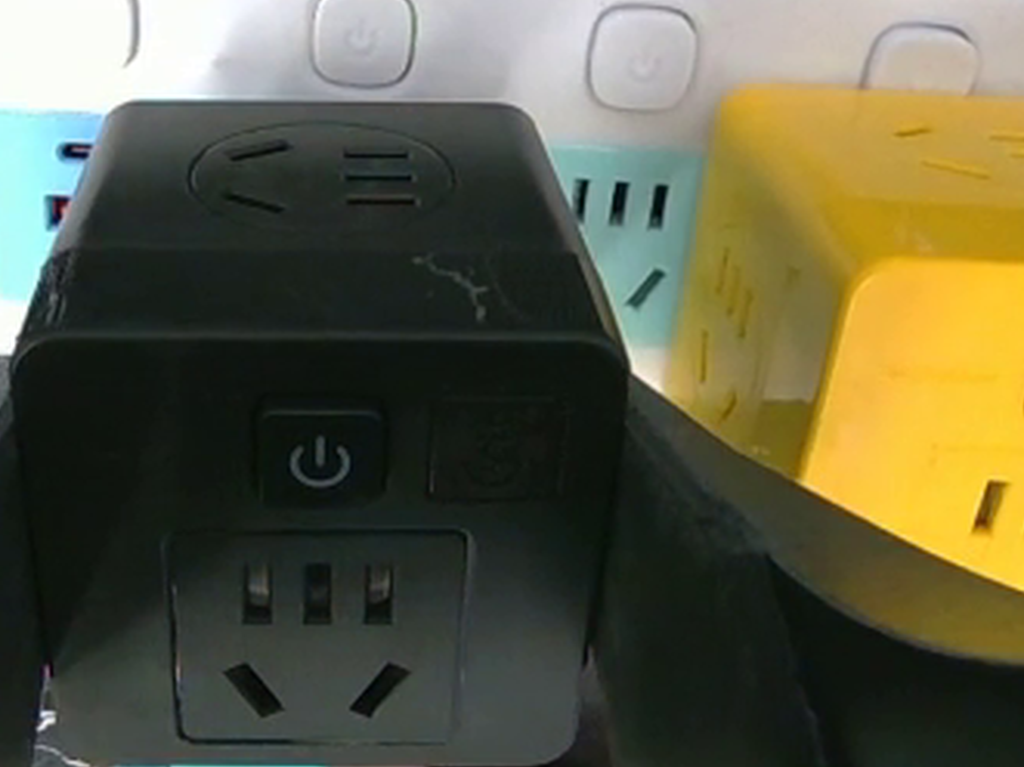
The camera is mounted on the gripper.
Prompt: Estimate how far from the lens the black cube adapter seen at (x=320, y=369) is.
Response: around 11.2 cm

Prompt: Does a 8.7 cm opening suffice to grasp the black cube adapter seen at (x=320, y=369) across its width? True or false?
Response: true

